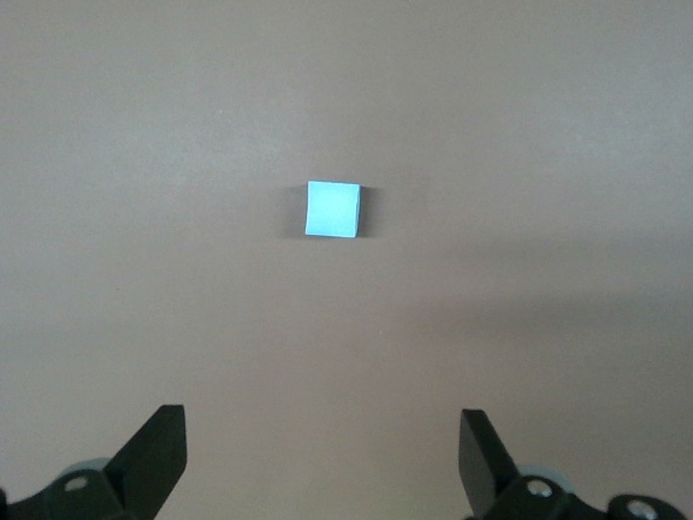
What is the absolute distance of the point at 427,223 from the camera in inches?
23.28

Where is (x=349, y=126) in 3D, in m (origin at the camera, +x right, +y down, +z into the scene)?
(0.004, -0.165, 0.580)

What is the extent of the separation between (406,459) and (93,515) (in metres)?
0.600

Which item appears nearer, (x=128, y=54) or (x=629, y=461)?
(x=128, y=54)

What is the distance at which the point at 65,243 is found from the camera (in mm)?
617

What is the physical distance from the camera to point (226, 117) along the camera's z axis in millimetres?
585

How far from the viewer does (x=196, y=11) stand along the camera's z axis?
56.9 centimetres

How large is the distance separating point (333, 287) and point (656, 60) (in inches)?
18.90

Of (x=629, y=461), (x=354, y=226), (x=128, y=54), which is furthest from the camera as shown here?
(x=629, y=461)

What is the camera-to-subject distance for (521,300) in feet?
1.963

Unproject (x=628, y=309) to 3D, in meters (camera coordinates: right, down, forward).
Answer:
(0.364, 0.065, 0.593)

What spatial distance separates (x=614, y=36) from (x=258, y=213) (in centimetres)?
48.5

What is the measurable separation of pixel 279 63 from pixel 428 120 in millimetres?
197

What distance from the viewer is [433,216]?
1.935 ft

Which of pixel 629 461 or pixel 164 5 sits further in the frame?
pixel 629 461

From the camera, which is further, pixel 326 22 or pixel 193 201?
pixel 193 201

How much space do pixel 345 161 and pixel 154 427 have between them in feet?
1.599

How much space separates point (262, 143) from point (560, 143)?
37.0 centimetres

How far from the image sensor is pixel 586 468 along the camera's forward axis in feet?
2.048

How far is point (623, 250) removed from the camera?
584 mm

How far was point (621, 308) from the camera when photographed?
59.4 centimetres

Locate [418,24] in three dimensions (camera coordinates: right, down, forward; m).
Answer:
(0.087, -0.285, 0.559)

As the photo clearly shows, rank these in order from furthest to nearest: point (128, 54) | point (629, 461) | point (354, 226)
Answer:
point (629, 461), point (128, 54), point (354, 226)
